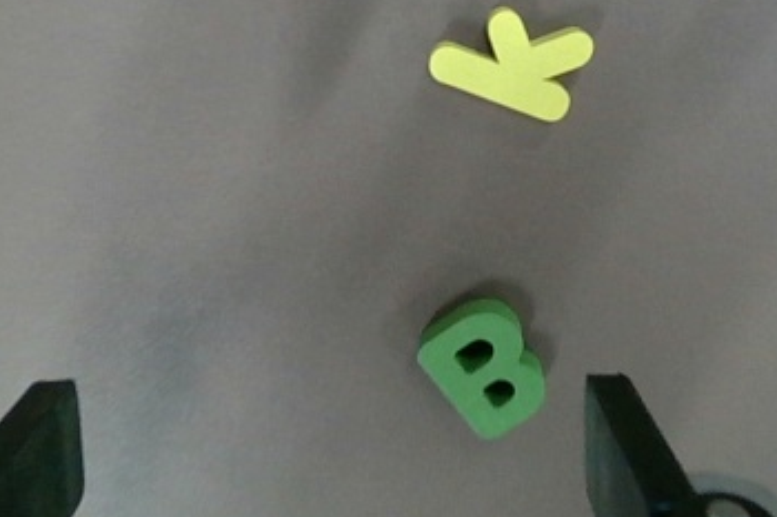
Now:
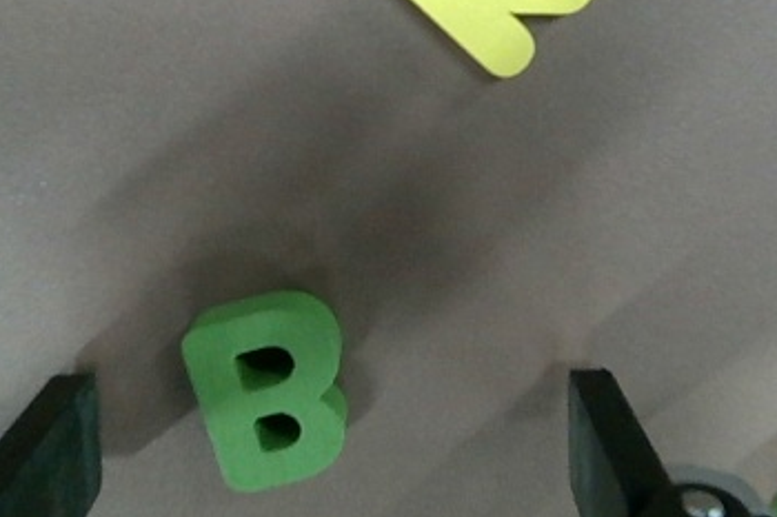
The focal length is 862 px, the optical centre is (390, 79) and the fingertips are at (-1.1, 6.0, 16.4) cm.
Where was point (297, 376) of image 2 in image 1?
[498, 354]
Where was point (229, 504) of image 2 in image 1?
[488, 449]
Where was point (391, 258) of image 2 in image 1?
[532, 257]
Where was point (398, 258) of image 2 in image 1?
[536, 256]
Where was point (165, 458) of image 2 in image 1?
[435, 431]
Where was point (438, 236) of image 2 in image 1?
[557, 232]
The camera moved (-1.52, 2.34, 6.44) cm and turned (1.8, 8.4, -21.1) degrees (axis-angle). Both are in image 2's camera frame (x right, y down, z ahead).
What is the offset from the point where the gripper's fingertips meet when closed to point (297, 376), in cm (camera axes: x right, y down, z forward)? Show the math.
In image 1: (498, 354)
Lens distortion: small
Without the rotation = (498, 354) rotated by (-1.8, -8.4, 21.1) degrees = (262, 382)
Shift in x = 262 - 297 = -35 px
Pixels from centre = 262 - 390 = -128 px
Depth = (focal length * move right - pixels from centre * move ahead) / shift = (862 * (-1.52) - (-128) * 6.44) / (-35) = (-1310.24 - (-824.32)) / (-35) = -485.92 / (-35) = 13.9 cm
Right of the camera = (x - centre x) * depth / focal length = (297 - 390) * 13.9 / 862 = -1.5 cm
Down from the camera = (y - centre y) * depth / focal length = (376 - 79) * 13.9 / 862 = 4.8 cm
From the fingertips = (right, down, depth) - fingertips = (-1.5, 4.8, 13.9) - (-1.1, 6.0, 16.4) = (-0.4, -1.2, -2.5) cm
Between the fingers? maybe
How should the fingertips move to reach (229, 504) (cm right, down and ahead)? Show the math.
In image 1: (488, 449)
Lens distortion: small
Without the rotation = (488, 449) rotated by (-1.8, -8.4, 21.1) degrees = (217, 471)
Shift in y = 471 - 504 = -33 px
Pixels from centre = 471 - 79 = 392 px
Depth = (focal length * move down - pixels from centre * move ahead) / shift = (862 * 2.34 - 392 * 6.44) / (-33) = (2017.08 - 2524.48) / (-33) = -507.4 / (-33) = 15.4 cm
Right of the camera = (x - centre x) * depth / focal length = (229 - 390) * 15.4 / 862 = -2.9 cm
Down from the camera = (y - centre y) * depth / focal length = (504 - 79) * 15.4 / 862 = 7.6 cm
From the fingertips = (right, down, depth) - fingertips = (-2.9, 7.6, 15.4) - (-1.1, 6.0, 16.4) = (-1.8, 1.6, -1.0) cm
Between the fingers? maybe
